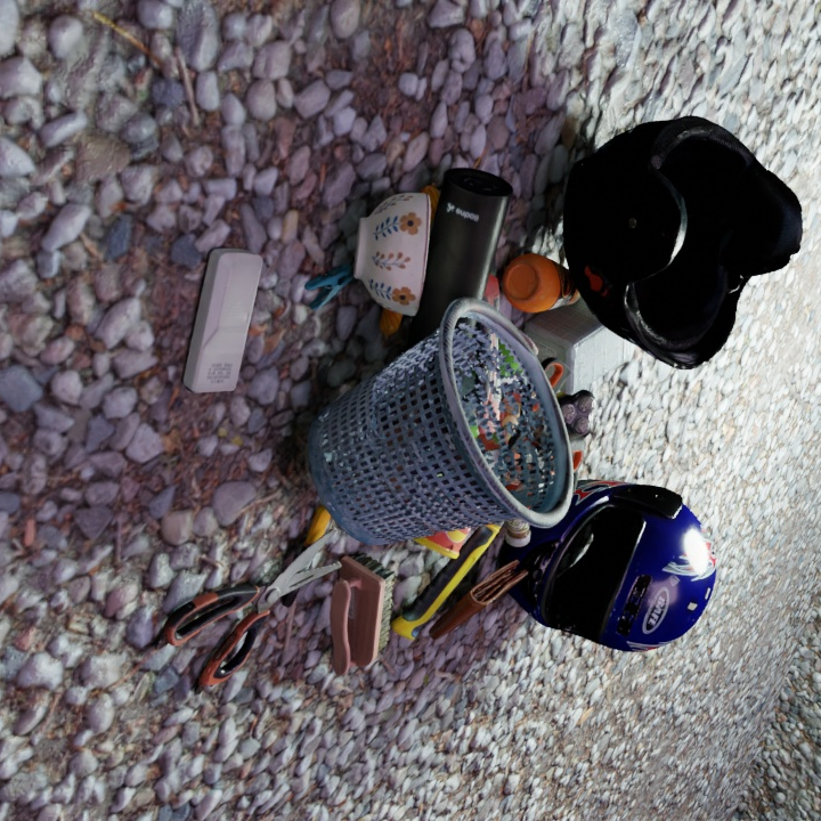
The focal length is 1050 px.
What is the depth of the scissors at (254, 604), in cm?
107.0
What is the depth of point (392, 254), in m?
0.935
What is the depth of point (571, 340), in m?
1.248
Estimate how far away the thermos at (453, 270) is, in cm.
105.8
